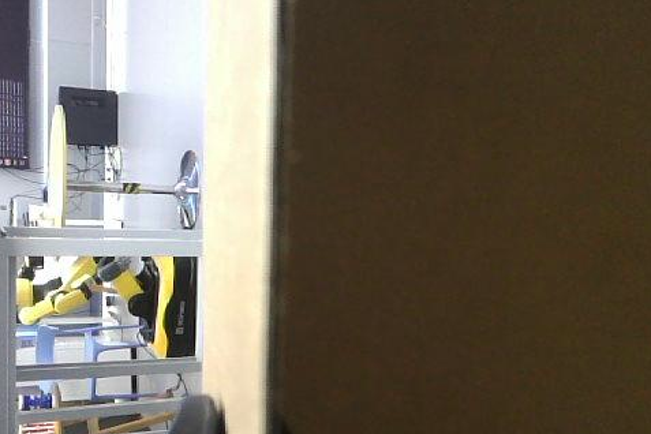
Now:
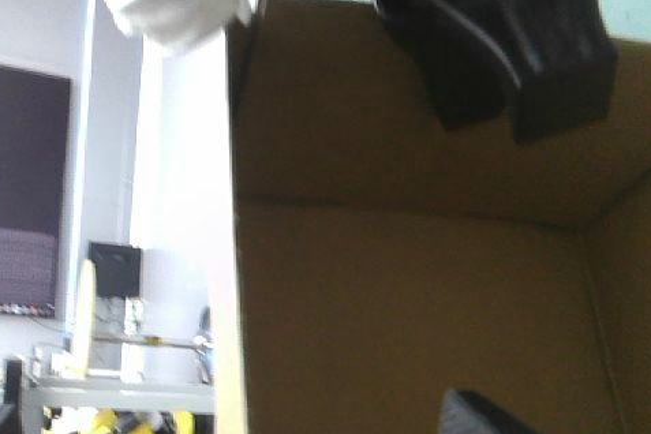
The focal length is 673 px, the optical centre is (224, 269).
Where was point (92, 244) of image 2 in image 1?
[63, 90]
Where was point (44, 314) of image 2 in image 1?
[18, 165]
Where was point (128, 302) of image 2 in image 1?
[106, 150]
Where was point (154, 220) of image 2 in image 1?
[129, 62]
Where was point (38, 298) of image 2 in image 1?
[11, 148]
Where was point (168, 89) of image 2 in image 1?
out of view
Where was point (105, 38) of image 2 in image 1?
out of view
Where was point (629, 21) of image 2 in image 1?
out of view
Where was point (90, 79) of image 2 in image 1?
out of view
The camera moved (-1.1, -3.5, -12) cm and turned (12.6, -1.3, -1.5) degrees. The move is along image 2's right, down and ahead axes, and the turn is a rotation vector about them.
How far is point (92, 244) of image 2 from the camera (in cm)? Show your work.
Same point in image 1: (63, 90)
Lens distortion: small
Corrected for the turn = (63, 90) rotated by (-12.6, 1.3, 1.5) degrees = (87, 239)
Disparity in x = 87 - 92 = -5 px, too small to triangulate
Estimated depth: about 537.1 cm
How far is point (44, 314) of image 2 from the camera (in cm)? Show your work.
Same point in image 1: (18, 165)
Lens distortion: small
Corrected for the turn = (18, 165) rotated by (-12.6, 1.3, 1.5) degrees = (37, 309)
Disparity in x = 37 - 44 = -7 px, too small to triangulate
Estimated depth: about 524.1 cm
